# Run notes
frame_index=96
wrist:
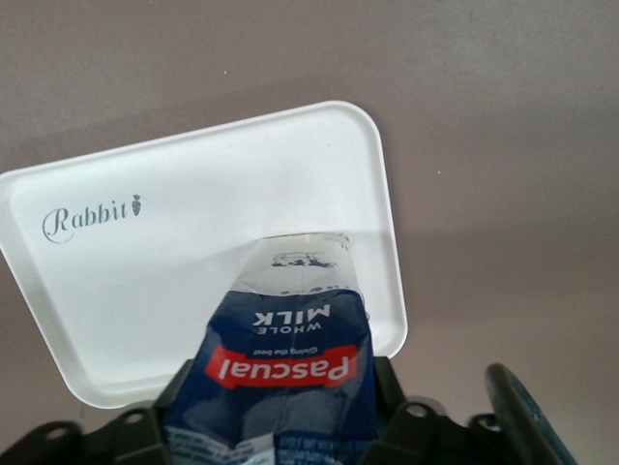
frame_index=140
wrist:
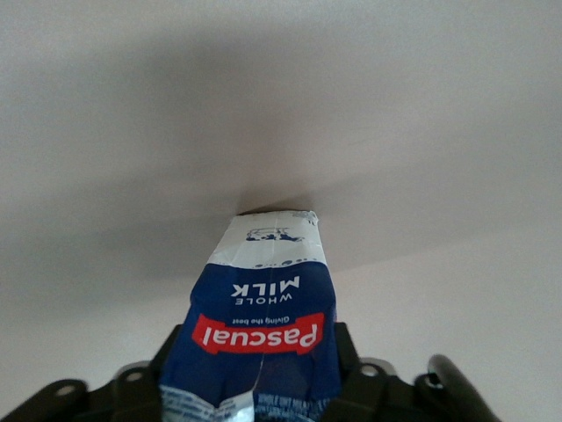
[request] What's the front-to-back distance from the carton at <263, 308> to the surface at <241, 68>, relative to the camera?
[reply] approx. 7.1 cm
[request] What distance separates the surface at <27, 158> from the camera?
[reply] approx. 26.6 cm
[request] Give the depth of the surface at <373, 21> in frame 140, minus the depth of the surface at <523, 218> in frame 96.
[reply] -7.7 cm
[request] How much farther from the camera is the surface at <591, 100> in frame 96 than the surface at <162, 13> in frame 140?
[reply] 5.3 cm
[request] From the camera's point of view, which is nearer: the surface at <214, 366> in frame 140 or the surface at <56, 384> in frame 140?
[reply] the surface at <56, 384> in frame 140
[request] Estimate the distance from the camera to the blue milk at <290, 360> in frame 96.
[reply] approx. 13.3 cm
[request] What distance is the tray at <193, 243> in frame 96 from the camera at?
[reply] approx. 30.0 cm
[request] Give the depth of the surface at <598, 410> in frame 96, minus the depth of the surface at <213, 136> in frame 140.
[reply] 9.5 cm
